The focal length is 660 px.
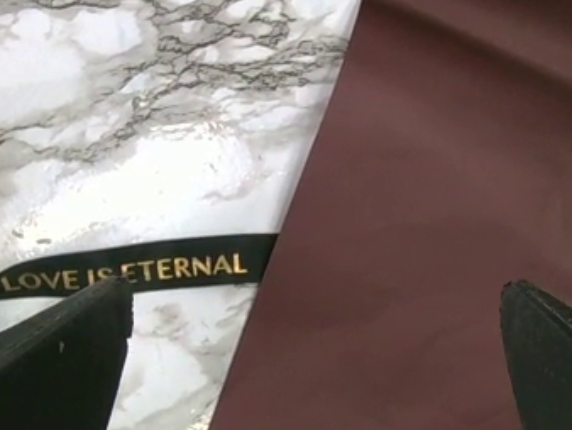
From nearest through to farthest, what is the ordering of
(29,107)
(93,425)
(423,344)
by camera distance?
(93,425)
(29,107)
(423,344)

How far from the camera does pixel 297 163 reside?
1.120 ft

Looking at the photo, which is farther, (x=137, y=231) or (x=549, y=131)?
(x=549, y=131)

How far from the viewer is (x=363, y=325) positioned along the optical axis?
1.135 ft

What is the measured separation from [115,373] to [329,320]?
20.7cm

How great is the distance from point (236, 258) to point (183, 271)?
0.087ft

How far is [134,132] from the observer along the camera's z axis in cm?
33.2

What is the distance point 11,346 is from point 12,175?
0.783 feet

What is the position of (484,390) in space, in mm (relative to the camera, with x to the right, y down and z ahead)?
(109, 96, 356)

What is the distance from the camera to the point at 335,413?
346 millimetres

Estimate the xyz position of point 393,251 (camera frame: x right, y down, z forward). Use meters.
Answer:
(0.057, 0.019, 0.346)

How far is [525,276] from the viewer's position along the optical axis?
0.36 m

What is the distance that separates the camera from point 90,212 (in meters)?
0.33

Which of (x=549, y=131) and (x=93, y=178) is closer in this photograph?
(x=93, y=178)

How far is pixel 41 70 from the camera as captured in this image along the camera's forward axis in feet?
1.07

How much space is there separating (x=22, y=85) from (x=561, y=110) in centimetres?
27.9

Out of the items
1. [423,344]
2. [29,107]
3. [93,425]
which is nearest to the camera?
[93,425]

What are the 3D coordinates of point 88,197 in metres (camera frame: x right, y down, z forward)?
(-0.095, -0.009, 0.330)

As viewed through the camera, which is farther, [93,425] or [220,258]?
[220,258]

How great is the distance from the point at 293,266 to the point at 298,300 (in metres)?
0.02

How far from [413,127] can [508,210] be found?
0.07 m

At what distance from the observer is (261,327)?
1.114ft

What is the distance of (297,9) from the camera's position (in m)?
0.34
